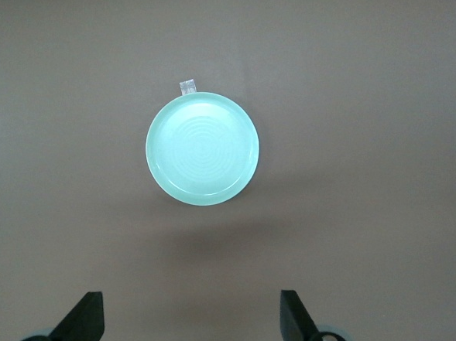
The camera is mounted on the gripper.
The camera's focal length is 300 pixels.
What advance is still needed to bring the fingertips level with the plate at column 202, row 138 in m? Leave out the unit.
0.344
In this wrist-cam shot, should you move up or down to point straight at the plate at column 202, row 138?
up
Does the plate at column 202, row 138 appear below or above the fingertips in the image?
above
